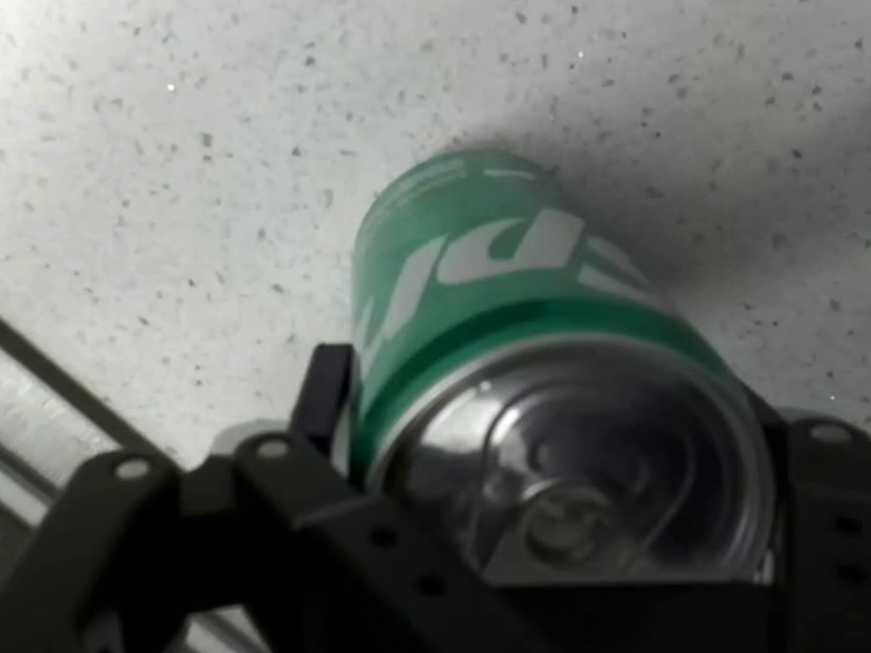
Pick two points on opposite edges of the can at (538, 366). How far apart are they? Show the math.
Actual size: about 5.5 cm
Edges: (358, 368), (726, 364)
Apparent size = sqrt((726 - 358)^2 + (368 - 364)^2) = 368 px
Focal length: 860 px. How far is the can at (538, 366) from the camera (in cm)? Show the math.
Depth = focal length * actual size / apparent size = 860 * 5.5 / 368 = 12.9 cm
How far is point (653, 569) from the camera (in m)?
0.130
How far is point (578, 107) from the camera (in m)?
0.206
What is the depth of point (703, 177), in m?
0.212
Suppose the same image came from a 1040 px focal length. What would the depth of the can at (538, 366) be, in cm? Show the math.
Depth = focal length * actual size / apparent size = 1040 * 5.5 / 368 = 15.5 cm
